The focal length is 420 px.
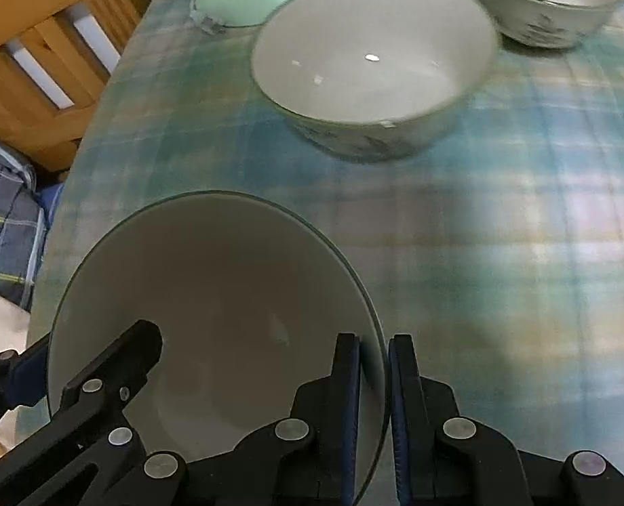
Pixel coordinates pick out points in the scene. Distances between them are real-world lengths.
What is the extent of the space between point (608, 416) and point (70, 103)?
0.83 m

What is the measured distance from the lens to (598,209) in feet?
0.62

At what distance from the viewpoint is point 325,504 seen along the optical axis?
0.07 metres

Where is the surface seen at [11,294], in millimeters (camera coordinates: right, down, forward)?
(-553, 77, 616)

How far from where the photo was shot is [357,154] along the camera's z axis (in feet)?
0.66

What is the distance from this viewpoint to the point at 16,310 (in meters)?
0.51

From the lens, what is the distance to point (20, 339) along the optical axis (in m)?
0.47

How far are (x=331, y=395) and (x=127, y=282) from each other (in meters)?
0.10

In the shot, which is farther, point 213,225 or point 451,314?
point 451,314

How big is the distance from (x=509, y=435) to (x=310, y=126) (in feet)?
0.54

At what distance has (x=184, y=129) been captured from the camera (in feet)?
0.91

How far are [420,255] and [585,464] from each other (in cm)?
15.1

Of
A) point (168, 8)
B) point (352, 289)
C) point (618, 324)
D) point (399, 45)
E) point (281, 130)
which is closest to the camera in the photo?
point (352, 289)

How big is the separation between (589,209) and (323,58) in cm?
17.3

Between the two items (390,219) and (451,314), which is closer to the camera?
(451,314)

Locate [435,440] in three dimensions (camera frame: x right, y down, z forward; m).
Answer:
(0.023, 0.037, 0.074)

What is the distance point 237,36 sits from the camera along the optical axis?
1.021 ft

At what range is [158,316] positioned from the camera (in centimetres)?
15.6

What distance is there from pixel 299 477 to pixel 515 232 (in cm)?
17.3

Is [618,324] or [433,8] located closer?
[618,324]

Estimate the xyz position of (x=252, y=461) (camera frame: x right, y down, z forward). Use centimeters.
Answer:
(-1.2, 3.9, 7.1)

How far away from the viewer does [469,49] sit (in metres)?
0.18

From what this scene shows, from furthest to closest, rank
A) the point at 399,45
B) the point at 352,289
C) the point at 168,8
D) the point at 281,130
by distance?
1. the point at 168,8
2. the point at 281,130
3. the point at 399,45
4. the point at 352,289
